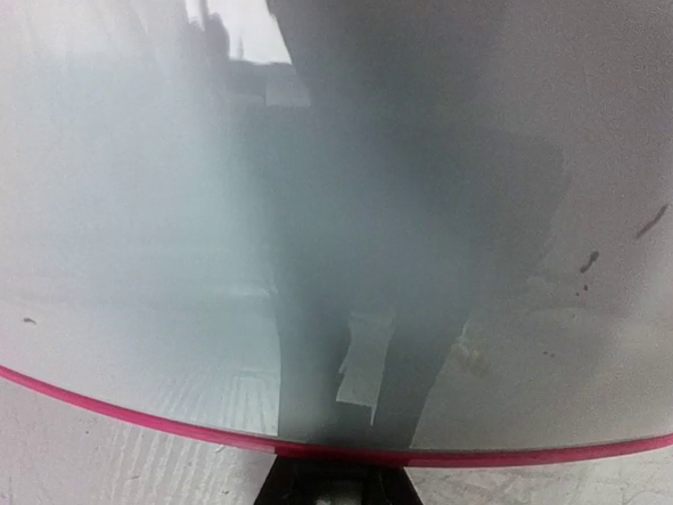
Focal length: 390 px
> Quick one: depth of the point at x=609, y=496? A rough figure will do. Say it as you would aloud.
nine centimetres
> For my depth test, please say which of the point at x=581, y=179 and the point at x=95, y=304 is the farther object.
the point at x=95, y=304
> I'd like the distance from the camera to the point at x=593, y=371. A rough figure will do. Say it as you would aloud.
ten centimetres
